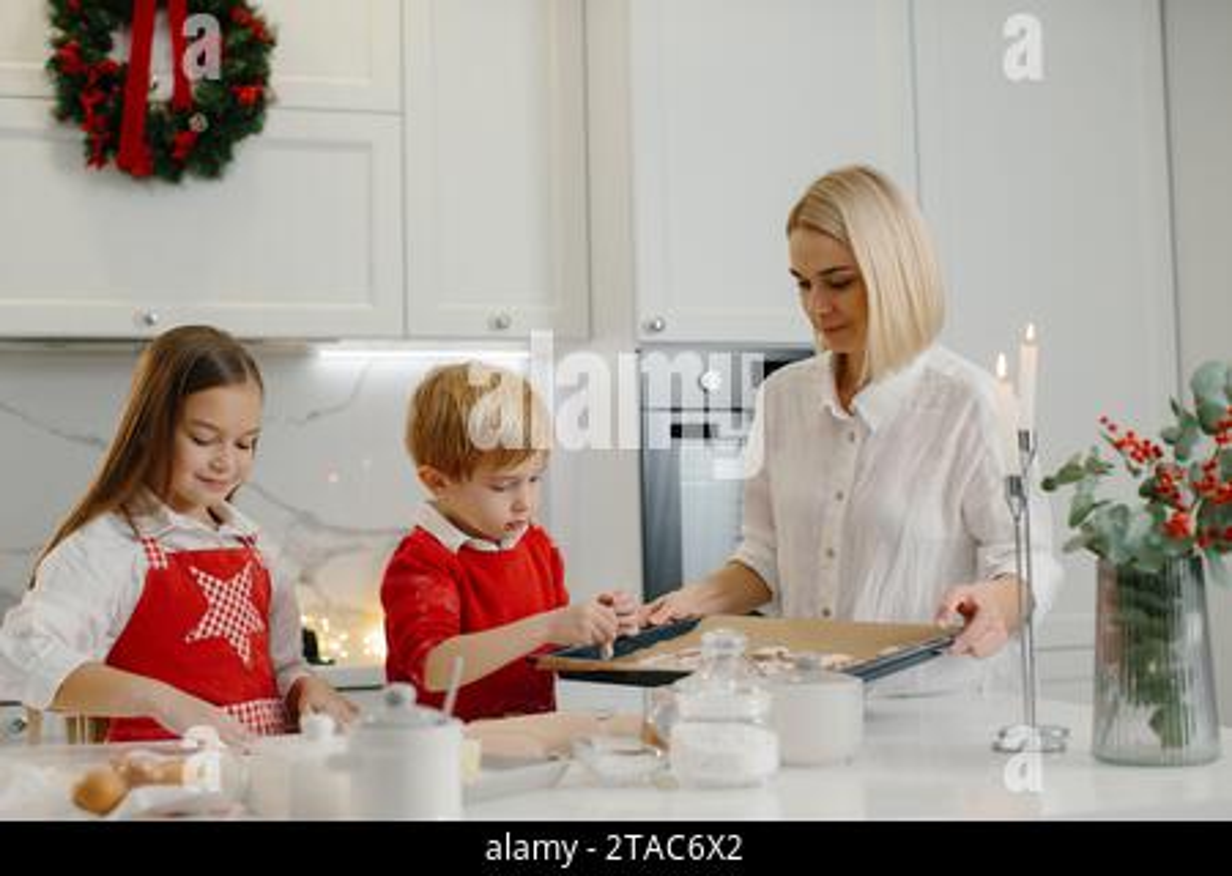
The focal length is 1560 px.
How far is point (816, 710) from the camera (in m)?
1.216
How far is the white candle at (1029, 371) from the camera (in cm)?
126.4
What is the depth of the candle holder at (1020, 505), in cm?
130.4
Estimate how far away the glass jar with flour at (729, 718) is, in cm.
112.9
